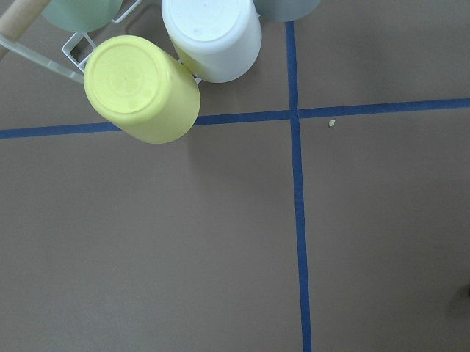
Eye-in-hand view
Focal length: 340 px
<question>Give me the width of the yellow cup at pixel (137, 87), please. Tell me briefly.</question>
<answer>In reality, the yellow cup at pixel (137, 87) is 5.7 cm wide.</answer>
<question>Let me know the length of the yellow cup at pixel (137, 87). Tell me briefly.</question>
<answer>The span of the yellow cup at pixel (137, 87) along its longest direction is 9.4 cm.</answer>
